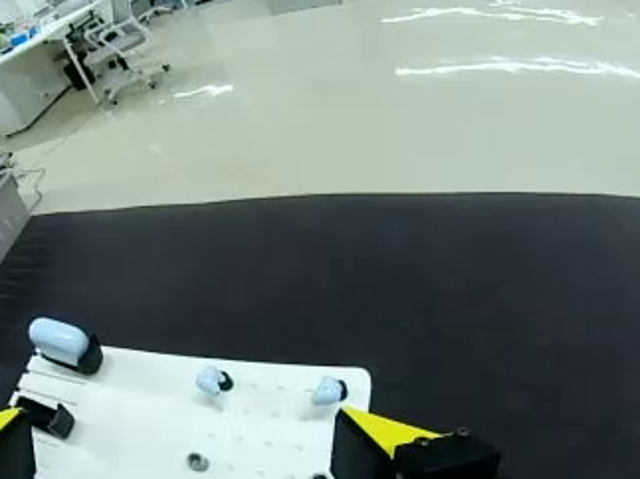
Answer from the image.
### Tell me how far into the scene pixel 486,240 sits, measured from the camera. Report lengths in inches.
The camera is 13.0 in from pixel 486,240.

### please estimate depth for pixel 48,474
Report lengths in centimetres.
22.8 cm.

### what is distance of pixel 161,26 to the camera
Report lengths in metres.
Its depth is about 4.331 m.

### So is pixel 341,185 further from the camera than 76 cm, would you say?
Yes

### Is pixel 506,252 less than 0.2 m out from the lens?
No

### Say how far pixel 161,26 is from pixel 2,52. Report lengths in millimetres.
Around 1950 mm, point to point.

